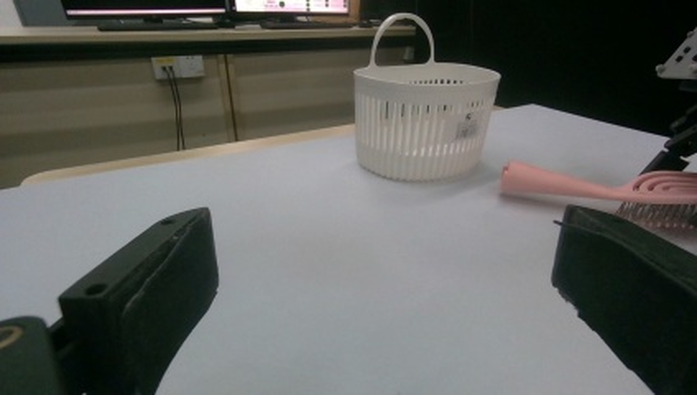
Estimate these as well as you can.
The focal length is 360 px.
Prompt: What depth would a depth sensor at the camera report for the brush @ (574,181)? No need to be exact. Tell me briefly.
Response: Around 31 centimetres.

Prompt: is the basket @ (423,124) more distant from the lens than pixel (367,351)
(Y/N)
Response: Y

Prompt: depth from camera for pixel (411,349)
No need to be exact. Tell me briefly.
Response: It's 19 centimetres away.

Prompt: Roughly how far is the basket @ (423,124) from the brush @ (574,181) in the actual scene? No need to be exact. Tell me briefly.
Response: ~14 centimetres

